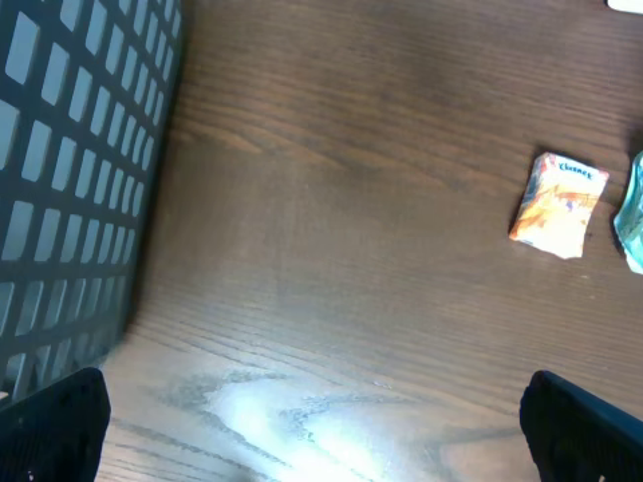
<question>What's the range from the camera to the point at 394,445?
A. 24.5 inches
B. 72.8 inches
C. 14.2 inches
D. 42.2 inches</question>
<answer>C.</answer>
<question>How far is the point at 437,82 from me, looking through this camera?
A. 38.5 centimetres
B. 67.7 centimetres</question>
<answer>A.</answer>
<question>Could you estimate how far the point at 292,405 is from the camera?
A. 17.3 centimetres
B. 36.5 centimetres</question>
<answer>B.</answer>
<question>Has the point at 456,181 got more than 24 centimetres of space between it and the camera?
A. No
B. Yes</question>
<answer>B.</answer>
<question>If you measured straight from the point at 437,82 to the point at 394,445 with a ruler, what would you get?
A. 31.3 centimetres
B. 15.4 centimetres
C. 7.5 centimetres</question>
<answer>A.</answer>
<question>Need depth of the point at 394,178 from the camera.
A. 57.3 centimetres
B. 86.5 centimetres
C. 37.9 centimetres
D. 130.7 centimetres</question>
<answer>C.</answer>
